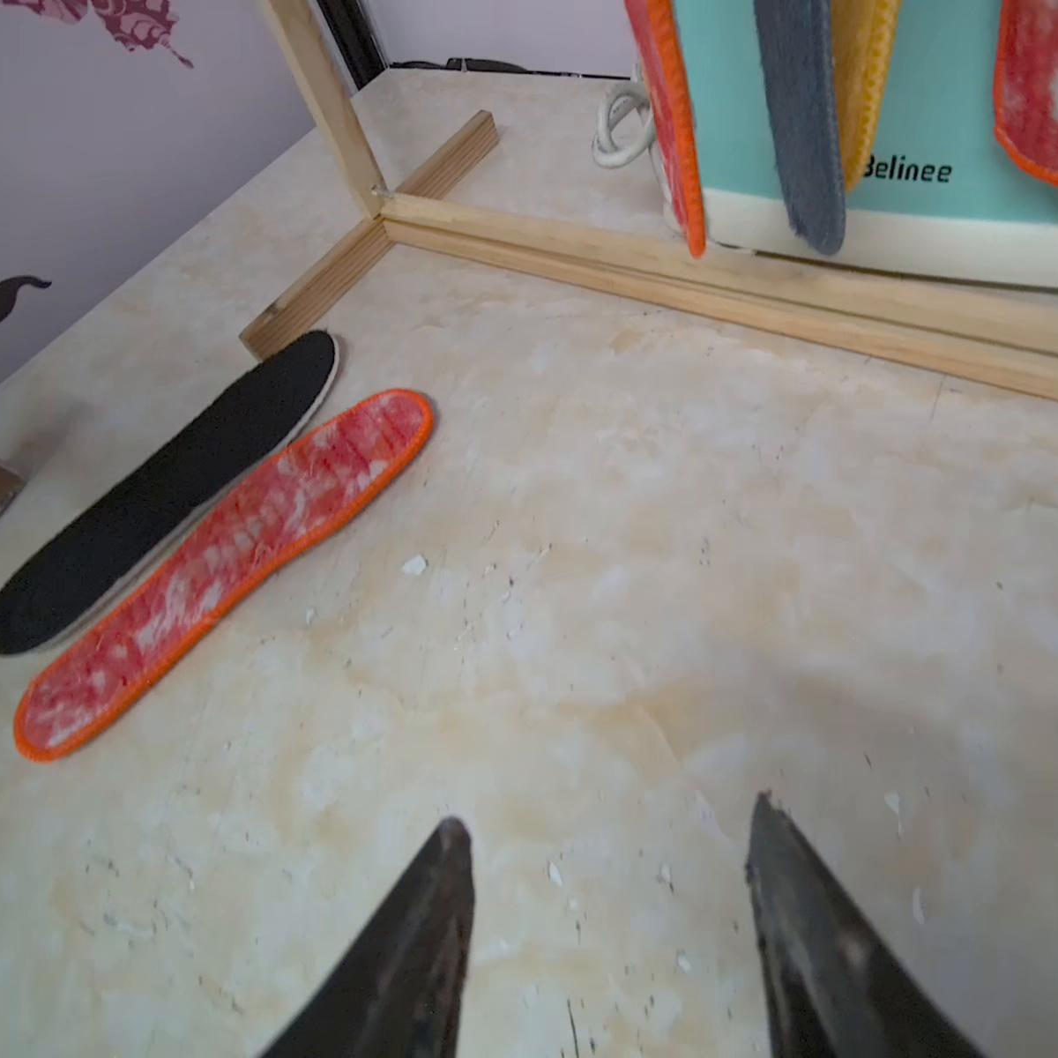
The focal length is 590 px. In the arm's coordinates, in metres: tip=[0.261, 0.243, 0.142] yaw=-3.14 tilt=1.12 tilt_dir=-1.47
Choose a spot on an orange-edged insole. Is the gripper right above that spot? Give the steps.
Orange-edged insole: pixel (327, 475)
Going straight down, the gripper lands at: (691, 921)
Gap right in the image ≈ -0.184 m
Gap up in the image ≈ 0.193 m
Image right, in the arm's axes = (cos(yaw), sin(yaw)) = (cos(-3.14), sin(-3.14)) = (-1.000, -0.002)
Image up, in the arm's axes = (-sin(yaw), cos(yaw)) = (0.002, -1.000)
Move = gap right · image right + gap up · image up = -0.184 · (-1.000, -0.002) + 0.193 · (0.002, -1.000) = (0.184, -0.193) m
New position = tip + move = (0.261, 0.243) + (0.184, -0.193) = (0.445, 0.050) m
Distance to move = √(0.184² + (-0.193)²) = 0.267 m
Lined up (within 0.02 m)? 0.267 ≥ 0.02, so no
